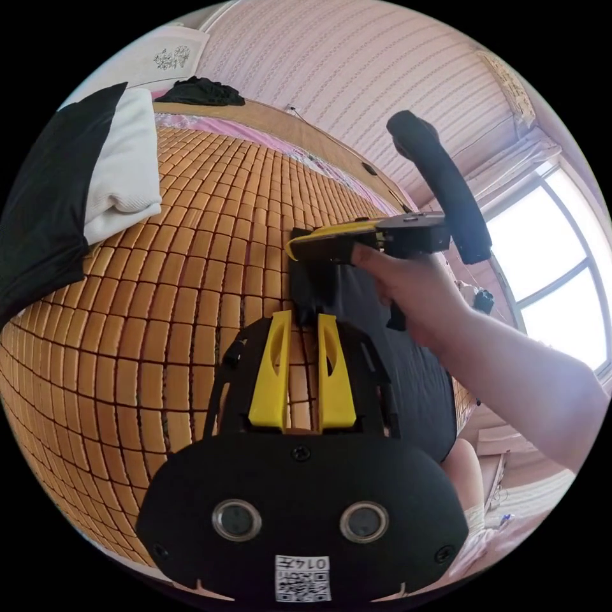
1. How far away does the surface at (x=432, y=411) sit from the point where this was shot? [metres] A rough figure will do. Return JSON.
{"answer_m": 0.34}
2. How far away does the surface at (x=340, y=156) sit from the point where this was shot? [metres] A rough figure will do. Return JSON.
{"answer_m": 0.83}
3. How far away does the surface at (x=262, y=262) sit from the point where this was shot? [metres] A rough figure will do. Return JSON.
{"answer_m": 0.24}
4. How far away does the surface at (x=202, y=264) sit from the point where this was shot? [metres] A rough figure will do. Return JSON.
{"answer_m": 0.20}
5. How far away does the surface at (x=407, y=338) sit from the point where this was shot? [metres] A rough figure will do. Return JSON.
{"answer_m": 0.38}
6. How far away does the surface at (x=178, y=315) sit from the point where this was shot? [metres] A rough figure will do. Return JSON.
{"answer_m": 0.16}
